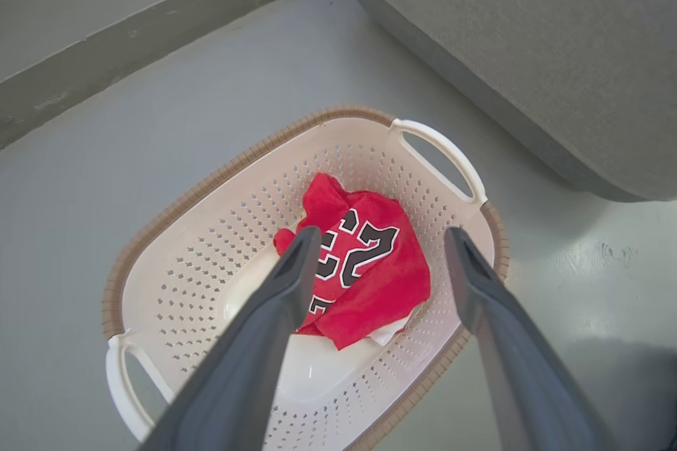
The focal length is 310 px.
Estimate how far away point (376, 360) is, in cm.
31.8
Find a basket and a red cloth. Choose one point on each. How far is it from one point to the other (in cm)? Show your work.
Basket: pixel (183, 282), depth ≈ 28.2 cm
Red cloth: pixel (373, 282), depth ≈ 29.1 cm
Difference in the image plane ≈ 17.4 cm
Depth difference = 29.1 - 28.2 = 0.9 cm
Total distance = √(difference in the image plane² + depth difference²) = √(17.4² + 0.9²) = 17.4 cm
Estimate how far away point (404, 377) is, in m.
0.24
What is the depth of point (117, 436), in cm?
29.3
